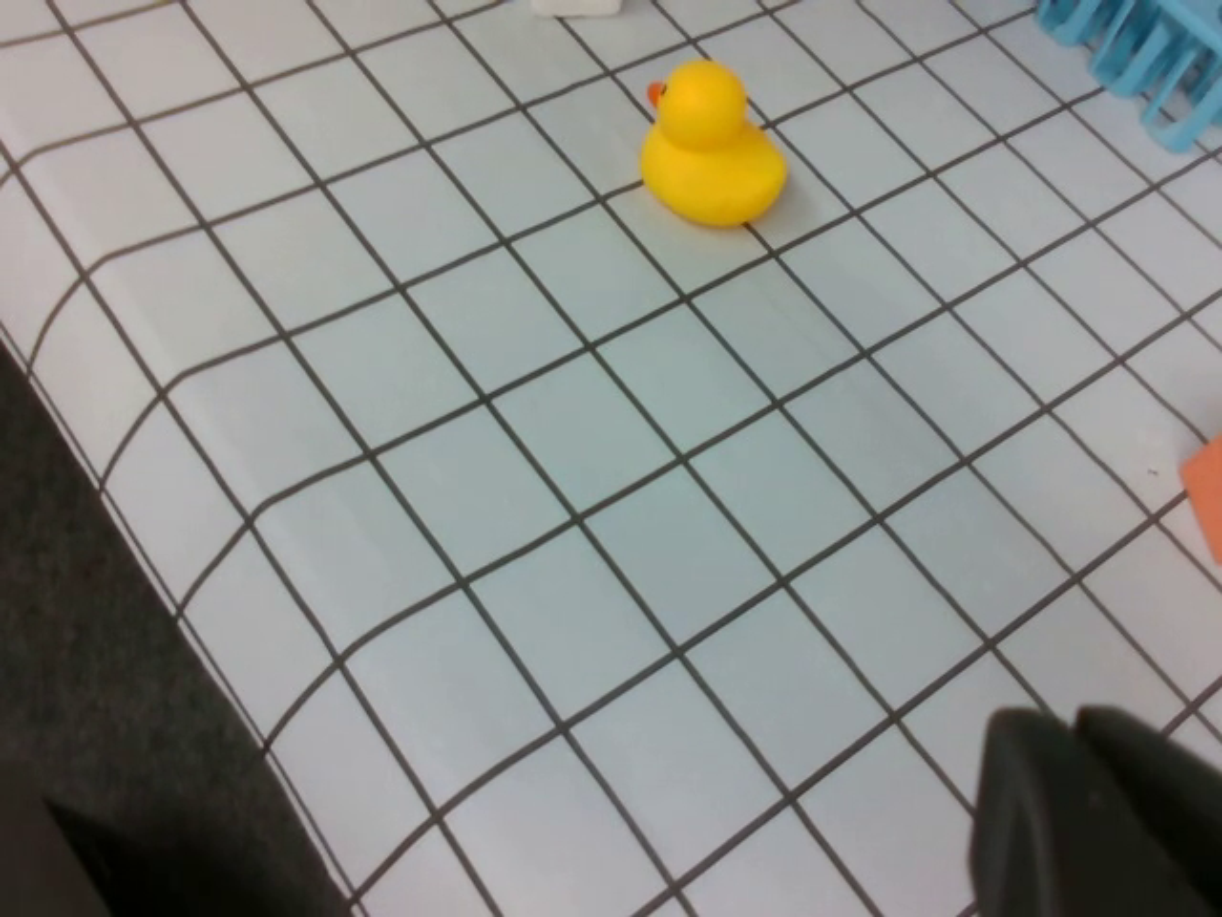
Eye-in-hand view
How wide is the duck, for grasping purposes (centimetres)? Tell me briefly. About 3.9 cm across.
please estimate depth for the duck
I need it in centimetres. Answer in a sentence. That's 37.9 cm.
